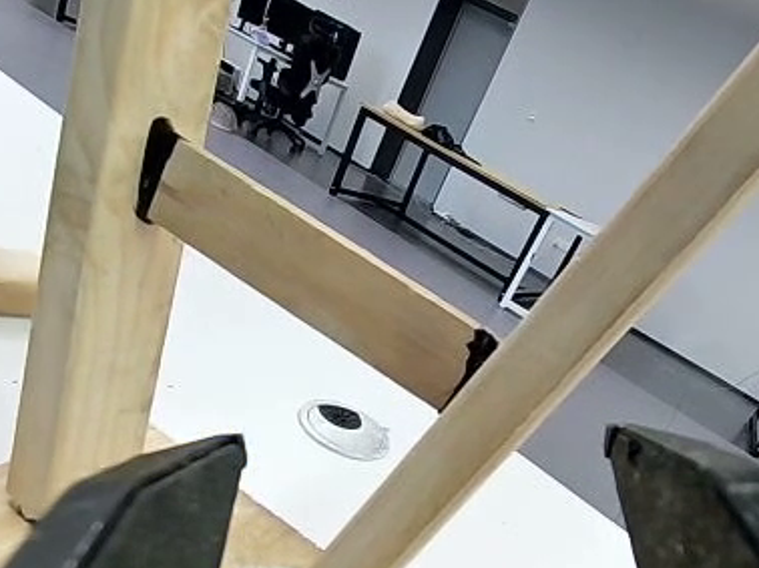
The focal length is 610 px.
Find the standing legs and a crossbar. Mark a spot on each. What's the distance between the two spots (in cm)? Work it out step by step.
Standing legs: pixel (143, 151), depth ≈ 17.1 cm
Crossbar: pixel (316, 267), depth ≈ 16.6 cm
Gap in the image plane ≈ 5.9 cm
Depth gap = 17.1 - 16.6 = 0.5 cm
Total distance = sqrt(gap in the image plane^2 + depth gap^2) = sqrt(5.9^2 + 0.5^2) = 5.9 cm
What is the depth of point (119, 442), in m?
0.211
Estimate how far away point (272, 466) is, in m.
0.313
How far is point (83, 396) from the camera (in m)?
0.191
